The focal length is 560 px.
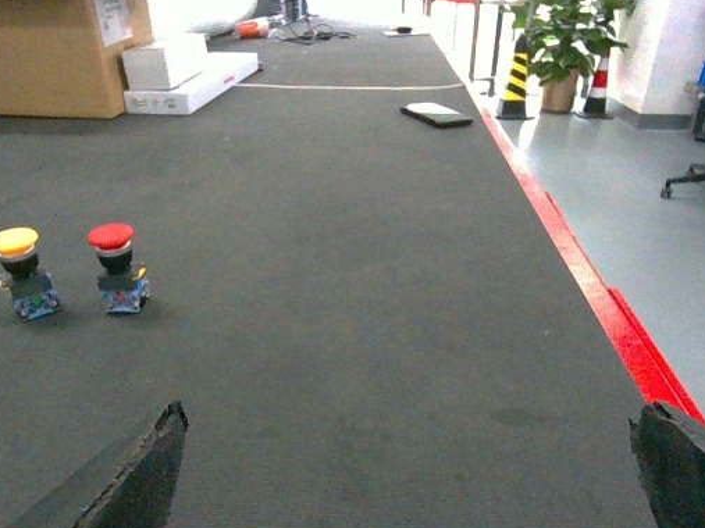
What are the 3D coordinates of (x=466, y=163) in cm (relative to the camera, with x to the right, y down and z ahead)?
(18.5, -16.3, 91.6)

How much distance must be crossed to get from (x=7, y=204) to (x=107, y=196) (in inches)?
4.98

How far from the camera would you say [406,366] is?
0.451m

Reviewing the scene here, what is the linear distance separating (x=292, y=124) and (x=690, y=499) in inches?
42.94

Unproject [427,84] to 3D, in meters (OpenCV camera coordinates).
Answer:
(0.194, -0.465, 1.469)

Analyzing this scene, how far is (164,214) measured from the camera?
2.390ft

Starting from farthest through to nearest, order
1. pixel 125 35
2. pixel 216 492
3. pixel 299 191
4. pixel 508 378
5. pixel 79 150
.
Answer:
pixel 125 35
pixel 79 150
pixel 299 191
pixel 508 378
pixel 216 492

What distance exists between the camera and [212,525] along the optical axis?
31.9 centimetres

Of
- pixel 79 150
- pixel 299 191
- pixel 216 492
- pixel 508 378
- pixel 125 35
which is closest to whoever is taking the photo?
pixel 216 492

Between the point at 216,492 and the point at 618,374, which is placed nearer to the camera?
the point at 216,492

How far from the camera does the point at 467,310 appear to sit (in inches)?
20.71

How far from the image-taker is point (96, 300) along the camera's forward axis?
0.532 meters

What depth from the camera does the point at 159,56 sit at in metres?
1.137

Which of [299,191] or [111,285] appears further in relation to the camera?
[299,191]

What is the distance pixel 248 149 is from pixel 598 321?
26.23 inches

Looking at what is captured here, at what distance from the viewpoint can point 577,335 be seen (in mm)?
491

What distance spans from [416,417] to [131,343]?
0.819 feet

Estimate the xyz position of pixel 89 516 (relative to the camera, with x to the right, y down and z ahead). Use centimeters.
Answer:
(-3.4, 3.2, 7.0)

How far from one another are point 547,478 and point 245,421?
0.206 metres

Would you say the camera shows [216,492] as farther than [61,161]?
No

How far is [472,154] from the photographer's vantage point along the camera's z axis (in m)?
0.960

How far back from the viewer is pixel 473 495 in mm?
338

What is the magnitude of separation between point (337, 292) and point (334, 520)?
261mm
